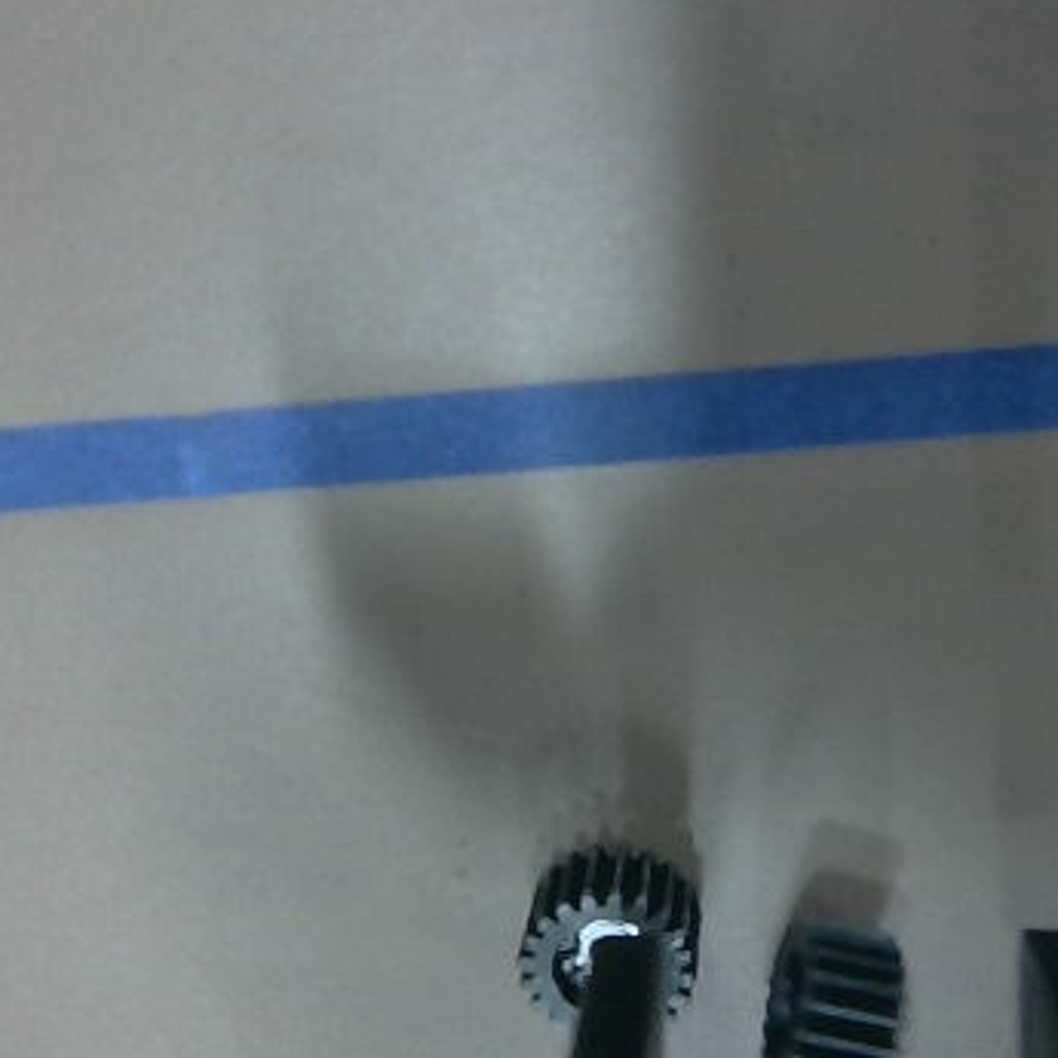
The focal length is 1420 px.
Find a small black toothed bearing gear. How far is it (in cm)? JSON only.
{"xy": [832, 1019], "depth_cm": 16.9}
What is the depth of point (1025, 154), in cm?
15.3
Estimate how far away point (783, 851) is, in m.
0.177
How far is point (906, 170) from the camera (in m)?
0.153
